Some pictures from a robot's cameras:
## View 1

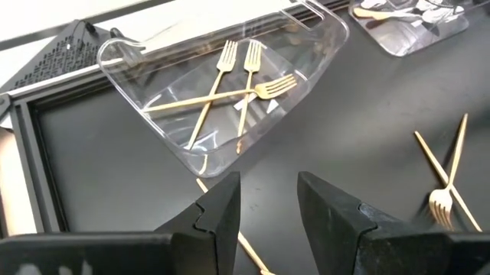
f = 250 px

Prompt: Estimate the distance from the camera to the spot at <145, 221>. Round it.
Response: 11 inches

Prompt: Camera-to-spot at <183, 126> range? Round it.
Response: 13 inches

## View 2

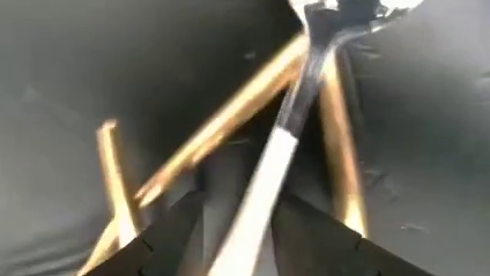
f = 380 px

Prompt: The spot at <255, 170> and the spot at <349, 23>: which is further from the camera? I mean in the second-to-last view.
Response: The spot at <349, 23>

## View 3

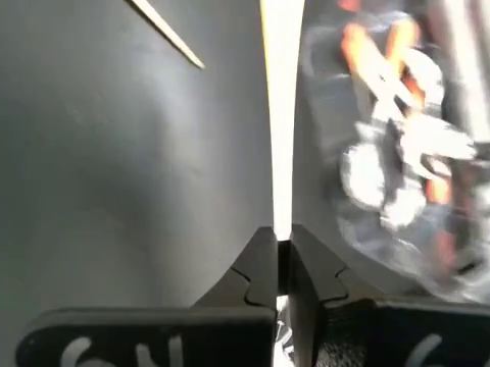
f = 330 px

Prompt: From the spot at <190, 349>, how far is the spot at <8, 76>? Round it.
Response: 11 inches

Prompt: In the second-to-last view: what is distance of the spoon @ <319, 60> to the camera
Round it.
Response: 4 inches

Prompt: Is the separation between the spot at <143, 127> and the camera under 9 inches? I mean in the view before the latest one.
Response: Yes

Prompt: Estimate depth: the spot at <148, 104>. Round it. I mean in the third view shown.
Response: 10 inches

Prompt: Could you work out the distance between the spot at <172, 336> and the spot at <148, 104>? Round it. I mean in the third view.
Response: 10 inches

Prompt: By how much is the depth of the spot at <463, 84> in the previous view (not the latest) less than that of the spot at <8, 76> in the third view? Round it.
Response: 5 inches

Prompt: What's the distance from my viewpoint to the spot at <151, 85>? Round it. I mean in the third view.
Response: 11 inches

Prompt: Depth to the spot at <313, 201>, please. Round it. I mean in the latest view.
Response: 13 inches

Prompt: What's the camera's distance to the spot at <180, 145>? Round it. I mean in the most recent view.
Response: 11 inches

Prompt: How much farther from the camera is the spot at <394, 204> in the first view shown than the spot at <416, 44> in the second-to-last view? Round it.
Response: 9 inches

